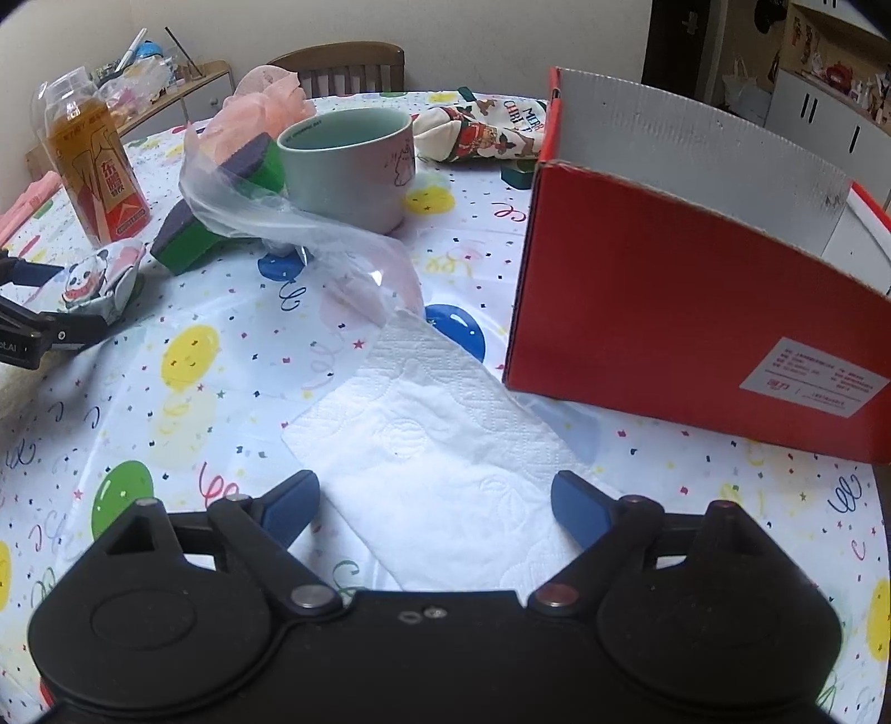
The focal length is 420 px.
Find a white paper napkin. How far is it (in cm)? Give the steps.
Position in the image: (422, 451)
Edge pixels: (372, 552), (516, 403)
Size in the image = sqrt((516 - 372)^2 + (552 - 403)^2) = 207 px
True size: about 7.9 cm
Depth = focal length * true size / size in the image = 420 * 7.9 / 207 = 16.0 cm
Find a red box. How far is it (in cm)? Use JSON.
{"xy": [657, 302], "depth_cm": 11.7}
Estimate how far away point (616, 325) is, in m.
0.131
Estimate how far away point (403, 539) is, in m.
0.140
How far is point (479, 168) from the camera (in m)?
0.318
